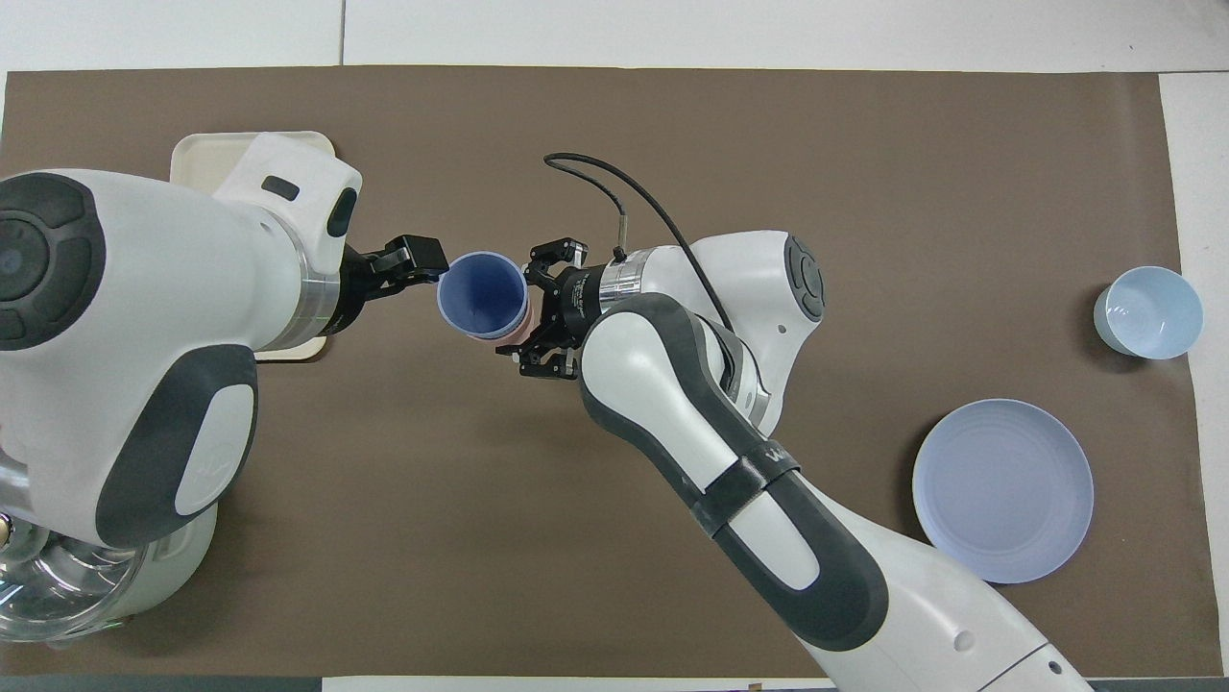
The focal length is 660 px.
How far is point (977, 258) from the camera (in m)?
0.876
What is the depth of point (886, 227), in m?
0.878
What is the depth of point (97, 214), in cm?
25.7
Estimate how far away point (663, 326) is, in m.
0.424
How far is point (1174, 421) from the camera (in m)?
0.845
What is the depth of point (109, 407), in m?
0.280
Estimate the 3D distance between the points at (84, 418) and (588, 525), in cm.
62.4
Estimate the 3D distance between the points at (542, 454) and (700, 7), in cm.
65.0
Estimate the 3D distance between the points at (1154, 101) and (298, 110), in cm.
116.0
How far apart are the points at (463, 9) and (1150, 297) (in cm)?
99.7
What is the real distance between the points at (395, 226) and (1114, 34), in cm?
102.5
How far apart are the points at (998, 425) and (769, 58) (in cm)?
57.6
